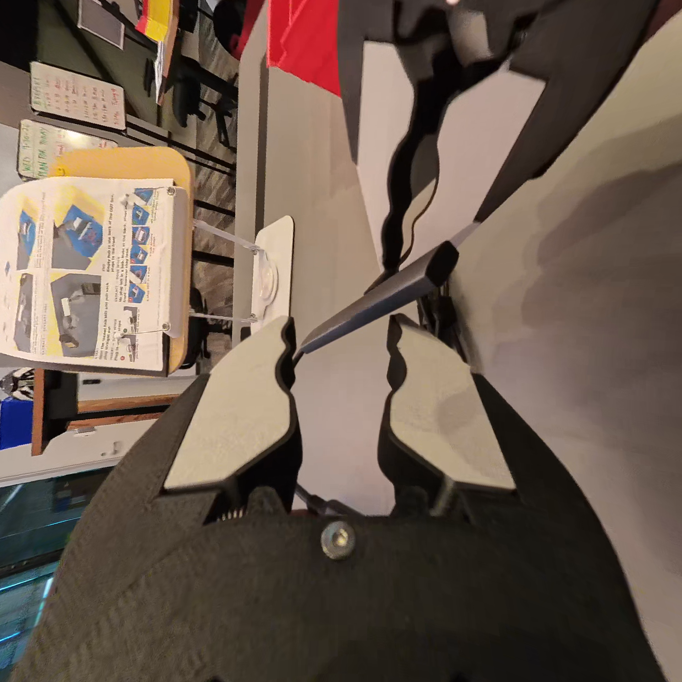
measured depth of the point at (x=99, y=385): 325 cm.
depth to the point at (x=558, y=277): 19 cm.
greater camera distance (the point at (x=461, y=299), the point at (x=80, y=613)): The point at (x=461, y=299).
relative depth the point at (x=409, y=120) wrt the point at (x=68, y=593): 6 cm.
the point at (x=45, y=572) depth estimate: 364 cm.
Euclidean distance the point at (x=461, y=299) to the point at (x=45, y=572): 594 cm.
